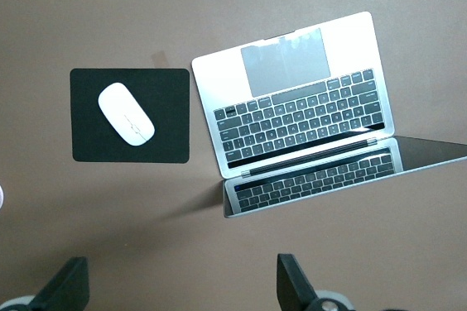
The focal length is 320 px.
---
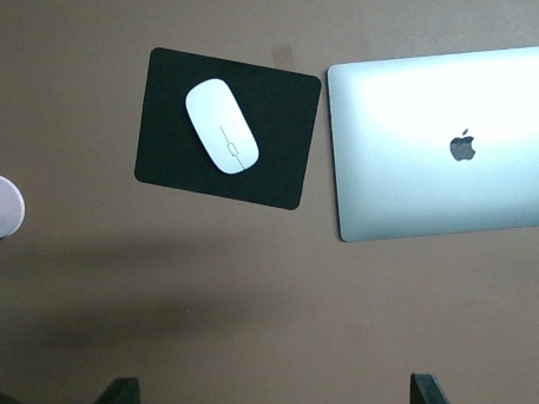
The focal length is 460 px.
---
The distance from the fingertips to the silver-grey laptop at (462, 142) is 449 mm.
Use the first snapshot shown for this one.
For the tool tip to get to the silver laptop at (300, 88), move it 170 mm to the right, 117 mm up and 380 mm forward.
